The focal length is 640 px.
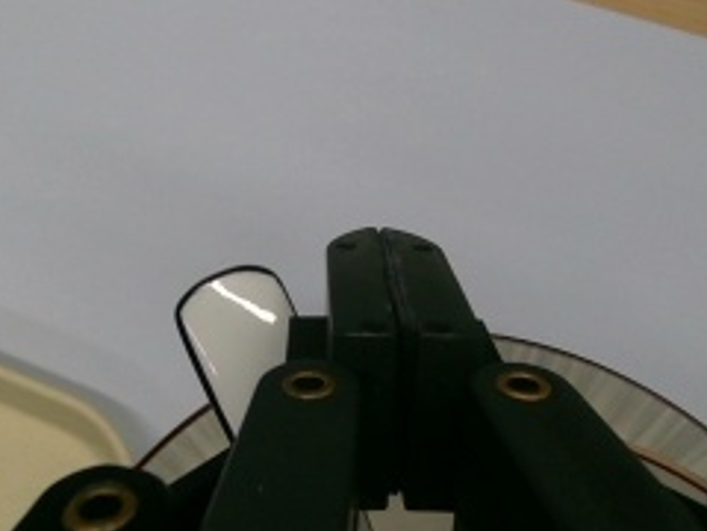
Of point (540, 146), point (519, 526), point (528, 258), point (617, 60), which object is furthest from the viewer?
point (617, 60)

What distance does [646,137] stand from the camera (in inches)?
9.48

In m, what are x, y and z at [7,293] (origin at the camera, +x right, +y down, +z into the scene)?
(-0.107, 0.009, 0.193)

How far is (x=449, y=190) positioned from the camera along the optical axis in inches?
8.83

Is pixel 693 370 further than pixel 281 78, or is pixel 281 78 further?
pixel 281 78

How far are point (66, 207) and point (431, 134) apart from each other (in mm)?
130

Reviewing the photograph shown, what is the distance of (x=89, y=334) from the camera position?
18.9 centimetres

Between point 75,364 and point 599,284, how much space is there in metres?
0.165

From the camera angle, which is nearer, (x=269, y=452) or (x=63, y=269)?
(x=269, y=452)

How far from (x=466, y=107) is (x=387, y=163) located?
0.135 feet

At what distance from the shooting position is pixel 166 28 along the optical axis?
0.821ft

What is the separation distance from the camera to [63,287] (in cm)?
19.6

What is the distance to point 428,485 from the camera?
8.2 centimetres

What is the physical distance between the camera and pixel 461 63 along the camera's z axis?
252 mm

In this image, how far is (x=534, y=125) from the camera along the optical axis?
0.240 m

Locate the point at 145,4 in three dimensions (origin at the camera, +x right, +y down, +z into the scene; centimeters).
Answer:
(-8.5, -10.6, 25.5)

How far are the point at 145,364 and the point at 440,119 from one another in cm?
13.6
